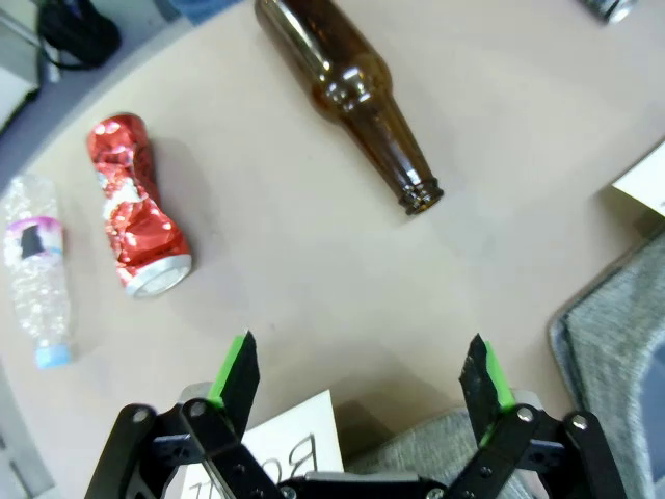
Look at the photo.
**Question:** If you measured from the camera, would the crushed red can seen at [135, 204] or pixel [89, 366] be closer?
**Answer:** the crushed red can seen at [135, 204]

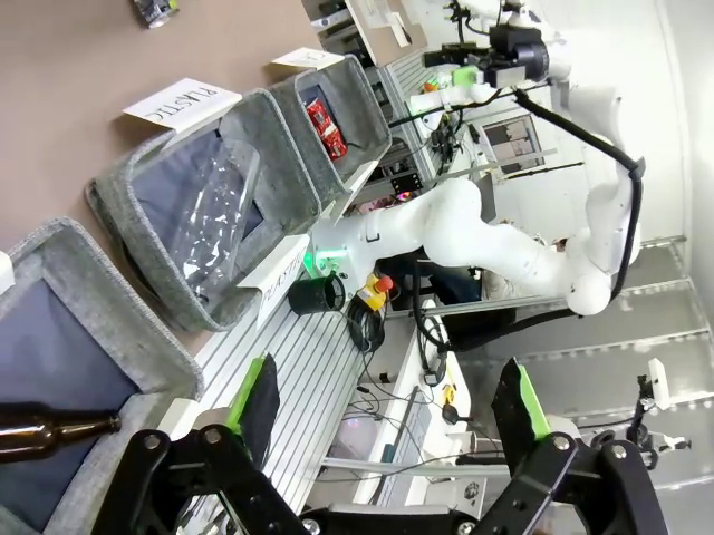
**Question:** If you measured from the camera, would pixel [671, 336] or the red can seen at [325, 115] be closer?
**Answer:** the red can seen at [325, 115]

